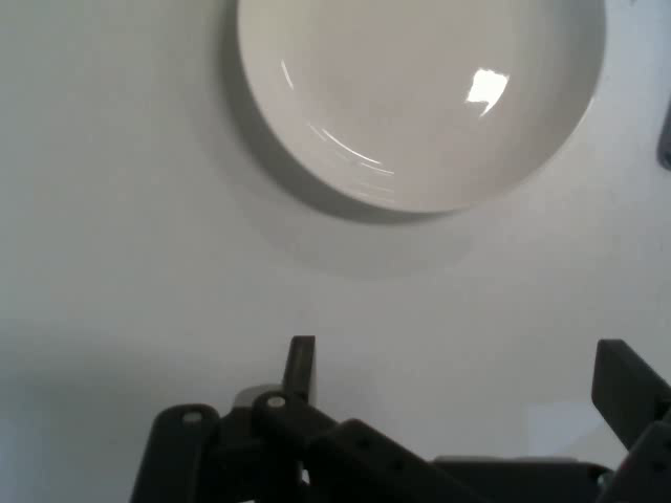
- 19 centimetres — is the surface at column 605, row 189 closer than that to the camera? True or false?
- false
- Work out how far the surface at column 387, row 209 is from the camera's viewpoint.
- 29.8 centimetres
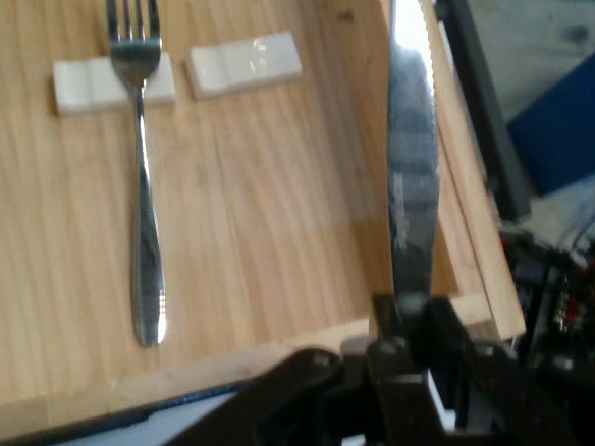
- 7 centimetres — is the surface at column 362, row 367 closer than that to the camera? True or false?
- false
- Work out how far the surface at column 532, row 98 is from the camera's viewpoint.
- 120.7 centimetres
